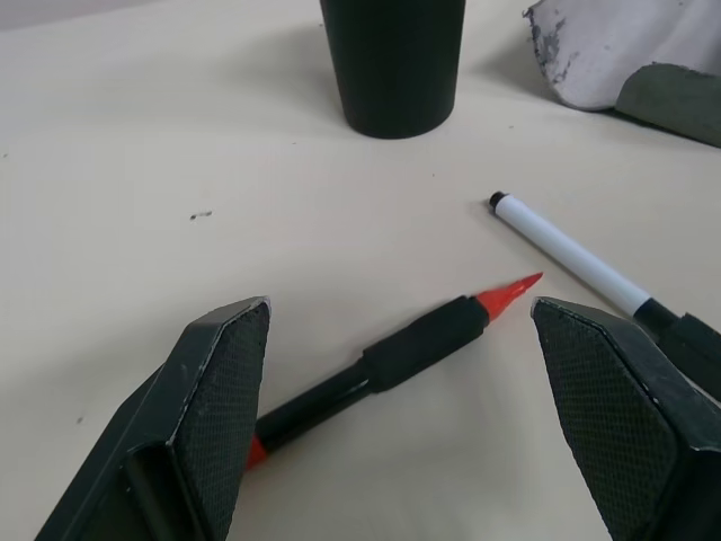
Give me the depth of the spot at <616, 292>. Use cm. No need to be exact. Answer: 15 cm, roughly.
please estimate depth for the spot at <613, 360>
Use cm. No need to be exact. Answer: Approximately 7 cm.
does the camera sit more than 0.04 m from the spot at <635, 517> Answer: yes
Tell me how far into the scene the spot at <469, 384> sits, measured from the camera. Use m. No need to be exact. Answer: Maybe 0.14 m.
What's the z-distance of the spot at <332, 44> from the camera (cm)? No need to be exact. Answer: Roughly 20 cm.
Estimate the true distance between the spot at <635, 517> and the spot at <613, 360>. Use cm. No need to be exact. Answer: Estimated: 2 cm.
